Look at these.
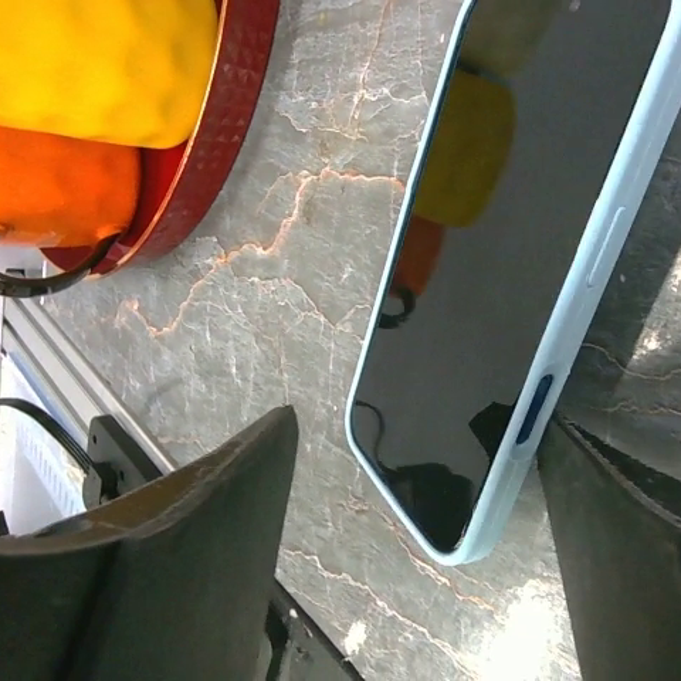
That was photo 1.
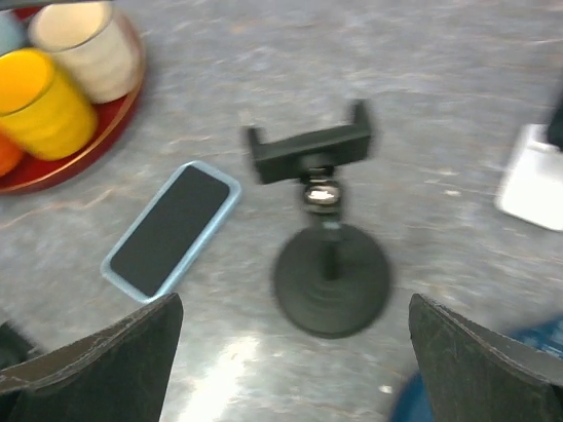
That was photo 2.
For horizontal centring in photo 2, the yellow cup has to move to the right.
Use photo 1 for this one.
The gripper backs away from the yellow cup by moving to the right.
